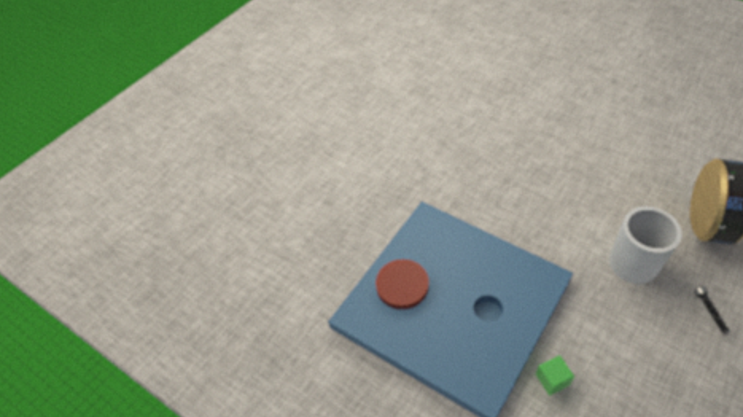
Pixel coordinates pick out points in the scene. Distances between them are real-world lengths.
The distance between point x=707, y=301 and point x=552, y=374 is 18.1 centimeters.
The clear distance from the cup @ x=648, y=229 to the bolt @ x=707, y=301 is 3.6 centimeters.
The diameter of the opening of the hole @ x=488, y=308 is 2.9 centimeters.
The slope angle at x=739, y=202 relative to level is 41 deg.
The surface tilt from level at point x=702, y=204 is 90 deg.
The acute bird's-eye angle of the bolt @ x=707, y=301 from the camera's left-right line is 79 deg.
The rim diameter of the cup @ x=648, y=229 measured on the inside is 4.5 centimeters.
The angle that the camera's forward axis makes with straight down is 38 deg.
